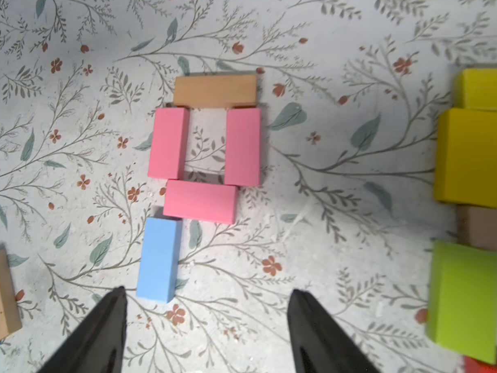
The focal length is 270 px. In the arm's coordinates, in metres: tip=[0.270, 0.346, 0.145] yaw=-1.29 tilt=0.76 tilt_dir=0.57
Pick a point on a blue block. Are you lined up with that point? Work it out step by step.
Blue block: at (156, 284)
Where the gripper would land if lowered vertically: (255, 262)
Error right in the image ≈ -0.080 m
Error up in the image ≈ -0.017 m
Image right, in the arm's axes = (cos(yaw), sin(yaw)) = (cos(-1.29), sin(-1.29)) = (0.277, -0.961)
Image up, in the arm's axes = (-sin(yaw), cos(yaw)) = (0.961, 0.277)
Move = error right · image right + error up · image up = -0.080 · (0.277, -0.961) + (-0.017) · (0.961, 0.277) = (-0.038, 0.072) m
Goal = tip + move = (0.270, 0.346) + (-0.038, 0.072) = (0.232, 0.418) m
Length of the move = √((-0.038)² + 0.072²) = 0.081 m
Lined up (within 0.02 m)? 0.081 ≥ 0.02, so no
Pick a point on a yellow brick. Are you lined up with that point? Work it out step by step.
Yellow brick: at (468, 130)
Where the gripper would land if lowered vertically: (255, 262)
Error right in the image ≈ 0.150 m
Error up in the image ≈ 0.086 m
Image right, in the arm's axes = (cos(yaw), sin(yaw)) = (cos(-1.29), sin(-1.29)) = (0.277, -0.961)
Image up, in the arm's axes = (-sin(yaw), cos(yaw)) = (0.961, 0.277)
Move = error right · image right + error up · image up = 0.150 · (0.277, -0.961) + 0.086 · (0.961, 0.277) = (0.124, -0.120) m
Goal = tip + move = (0.270, 0.346) + (0.124, -0.120) = (0.394, 0.226) m
Length of the move = √(0.124² + (-0.120)²) = 0.173 m
Lined up (within 0.02 m)? 0.173 ≥ 0.02, so no
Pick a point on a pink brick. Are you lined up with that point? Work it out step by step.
Pink brick: at (170, 133)
Where the gripper would land if lowered vertically: (255, 262)
Error right in the image ≈ -0.071 m
Error up in the image ≈ 0.102 m
Image right, in the arm's axes = (cos(yaw), sin(yaw)) = (cos(-1.29), sin(-1.29)) = (0.277, -0.961)
Image up, in the arm's axes = (-sin(yaw), cos(yaw)) = (0.961, 0.277)
Move = error right · image right + error up · image up = -0.071 · (0.277, -0.961) + 0.102 · (0.961, 0.277) = (0.078, 0.096) m
Goal = tip + move = (0.270, 0.346) + (0.078, 0.096) = (0.348, 0.442) m
Length of the move = √(0.078² + 0.096²) = 0.124 m
Lined up (within 0.02 m)? 0.124 ≥ 0.02, so no
